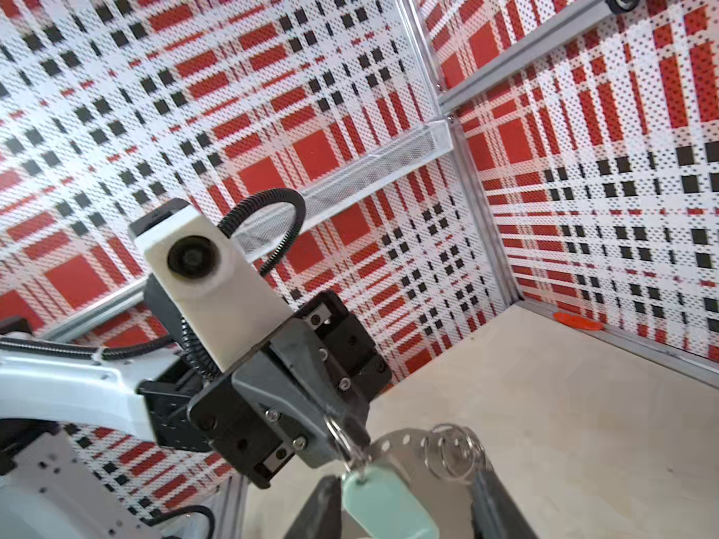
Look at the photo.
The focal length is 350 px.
The displacement from the fingertips to the tag at [380, 502] in the end-effector frame is one centimetre to the left, three centimetres down and two centimetres forward.
